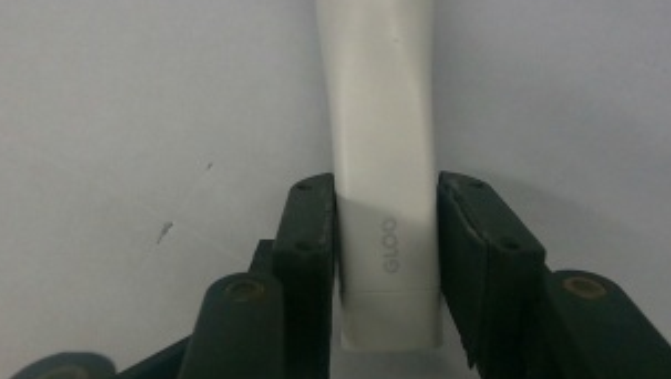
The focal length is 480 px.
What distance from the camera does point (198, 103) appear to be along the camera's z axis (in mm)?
115

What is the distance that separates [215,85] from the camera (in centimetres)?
11.4

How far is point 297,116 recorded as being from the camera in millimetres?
113

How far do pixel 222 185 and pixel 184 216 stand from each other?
0.039ft

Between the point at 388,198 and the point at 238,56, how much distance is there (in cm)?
5.3

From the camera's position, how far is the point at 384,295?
3.49 inches

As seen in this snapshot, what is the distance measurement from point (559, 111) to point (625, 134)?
16 millimetres

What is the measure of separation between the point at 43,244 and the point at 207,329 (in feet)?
0.267

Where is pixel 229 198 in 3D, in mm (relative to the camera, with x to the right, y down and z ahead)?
(-25, 2, 115)

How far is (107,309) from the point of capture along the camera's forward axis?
0.119 m

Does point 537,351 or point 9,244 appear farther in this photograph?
point 9,244

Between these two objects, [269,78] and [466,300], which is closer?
[466,300]

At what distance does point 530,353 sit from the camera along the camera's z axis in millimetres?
71

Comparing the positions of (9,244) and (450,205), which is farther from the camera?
(9,244)

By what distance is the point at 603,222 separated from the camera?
0.108 m

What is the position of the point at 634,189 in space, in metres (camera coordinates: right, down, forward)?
(0.068, 0.000, 0.108)

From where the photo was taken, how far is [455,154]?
0.364ft

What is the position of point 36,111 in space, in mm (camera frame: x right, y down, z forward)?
(-73, -19, 118)

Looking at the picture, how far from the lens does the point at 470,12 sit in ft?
0.356

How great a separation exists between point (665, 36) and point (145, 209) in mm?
126
